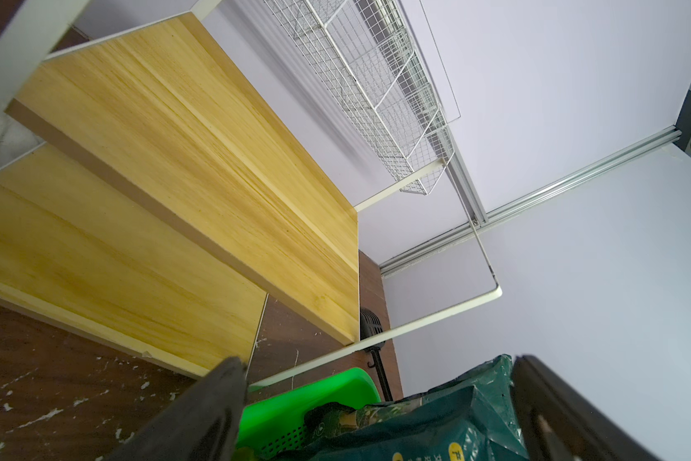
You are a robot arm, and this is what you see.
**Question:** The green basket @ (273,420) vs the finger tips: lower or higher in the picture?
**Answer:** lower

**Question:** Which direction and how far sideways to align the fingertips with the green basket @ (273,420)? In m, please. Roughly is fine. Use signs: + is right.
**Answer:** -0.12

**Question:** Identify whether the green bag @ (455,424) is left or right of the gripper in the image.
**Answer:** right

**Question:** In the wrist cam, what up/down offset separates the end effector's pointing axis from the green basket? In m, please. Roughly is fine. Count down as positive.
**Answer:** 0.26

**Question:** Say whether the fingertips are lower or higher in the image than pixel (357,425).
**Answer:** higher

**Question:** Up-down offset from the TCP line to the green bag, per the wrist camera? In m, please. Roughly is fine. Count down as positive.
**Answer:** 0.14

